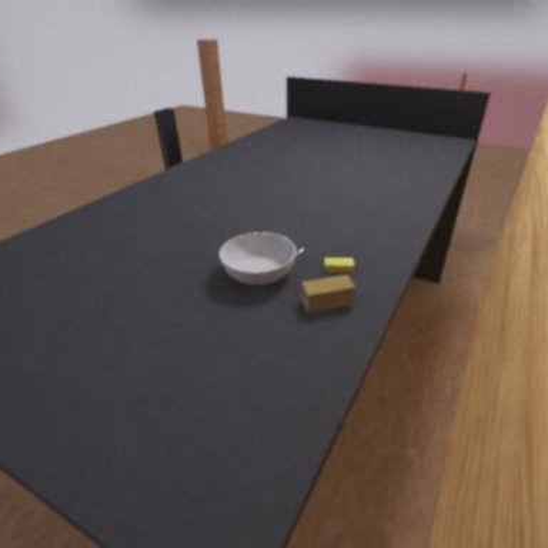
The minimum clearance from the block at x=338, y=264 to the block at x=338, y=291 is 75 millimeters.
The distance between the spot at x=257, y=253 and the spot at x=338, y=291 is 260 millimeters.
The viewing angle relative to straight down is 55 deg.
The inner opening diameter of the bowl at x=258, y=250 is 165 millimeters.
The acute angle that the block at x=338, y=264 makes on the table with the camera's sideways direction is 3 deg.
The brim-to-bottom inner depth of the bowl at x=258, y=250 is 51 millimeters.
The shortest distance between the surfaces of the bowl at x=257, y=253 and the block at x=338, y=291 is 54 millimeters.
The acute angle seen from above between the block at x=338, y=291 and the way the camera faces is 78 deg.
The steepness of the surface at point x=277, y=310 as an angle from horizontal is 0 deg.
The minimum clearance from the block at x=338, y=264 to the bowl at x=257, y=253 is 74 millimeters.
